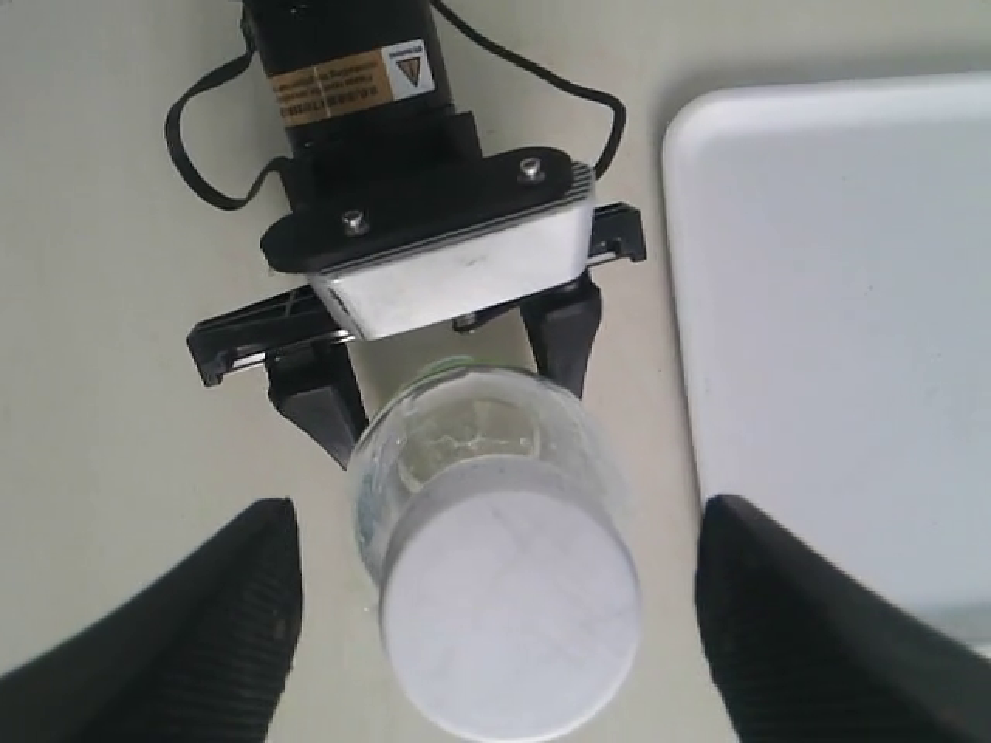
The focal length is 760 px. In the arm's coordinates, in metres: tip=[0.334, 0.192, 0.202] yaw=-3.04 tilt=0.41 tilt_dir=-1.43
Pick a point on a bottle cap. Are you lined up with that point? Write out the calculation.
Bottle cap: at (511, 621)
Going straight down, the gripper lands at: (503, 556)
Error right in the picture ≈ 0.001 m
Error up in the picture ≈ -0.006 m
Picture right, in the arm's axes = (cos(yaw), sin(yaw)) = (cos(-3.04), sin(-3.04)) = (-0.995, -0.101)
Picture up, in the arm's axes = (-sin(yaw), cos(yaw)) = (0.101, -0.995)
Move = error right × picture right + error up × picture up = 0.001 × (-0.995, -0.101) + (-0.006) × (0.101, -0.995) = (-0.002, 0.006) m
Goal = tip + move = (0.334, 0.192) + (-0.002, 0.006) = (0.332, 0.198) m
Distance to move = √((-0.002)² + 0.006²) = 0.006 m
Lined up (within 0.02 m)? 0.006 < 0.02, so yes
